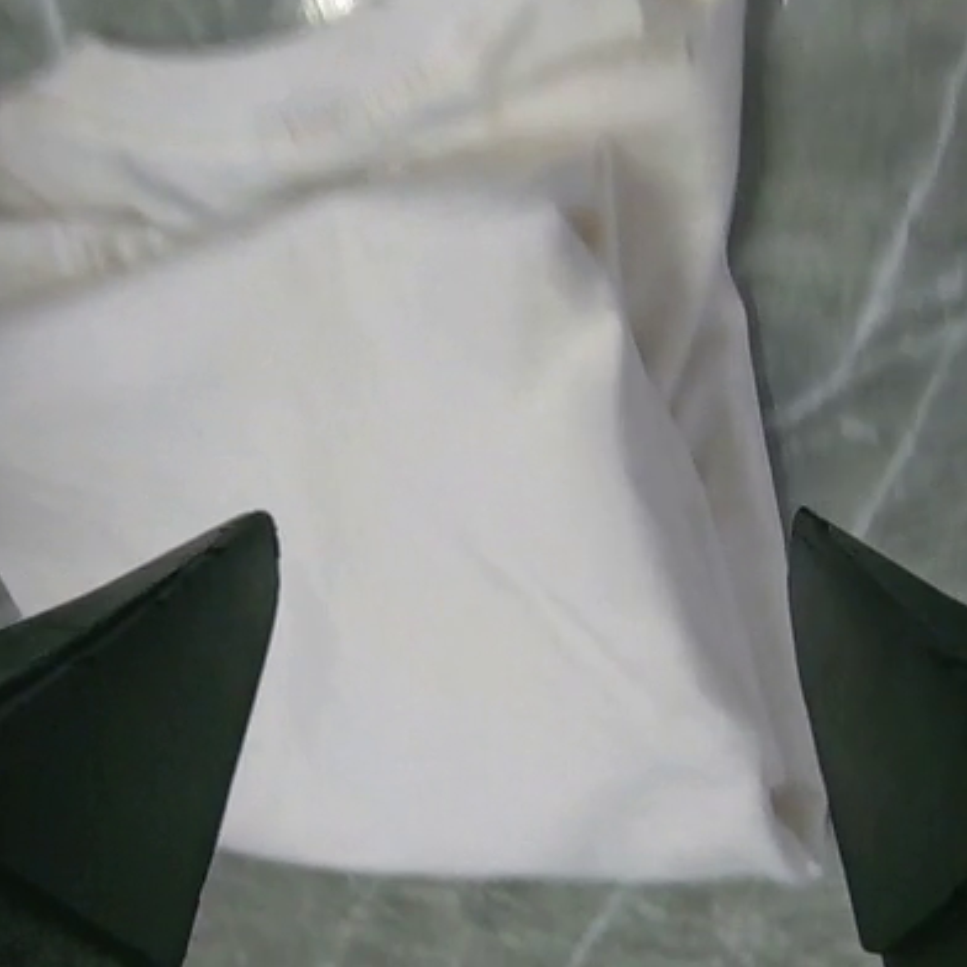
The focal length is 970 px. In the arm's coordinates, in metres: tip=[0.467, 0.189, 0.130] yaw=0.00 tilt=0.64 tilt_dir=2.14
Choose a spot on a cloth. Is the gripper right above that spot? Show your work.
Cloth: pixel (381, 282)
Going straight down, the gripper lands at: (701, 356)
Gap right in the picture ≈ -0.070 m
Gap up in the picture ≈ 0.019 m
Picture right, in the arm's axes = (cos(yaw), sin(yaw)) = (cos(0.00), sin(0.00)) = (1.000, 0.000)
Picture up, in the arm's axes = (-sin(yaw), cos(yaw)) = (0.000, 1.000)
Move = gap right * picture right + gap up * picture up = -0.070 * (1.000, 0.000) + 0.019 * (0.000, 1.000) = (-0.070, 0.019) m
Goal = tip + move = (0.467, 0.189) + (-0.070, 0.019) = (0.397, 0.208) m
Distance to move = sqrt((-0.070)^2 + 0.019^2) = 0.073 m
Lined up (within 0.02 m)? 0.073 >= 0.02, so no
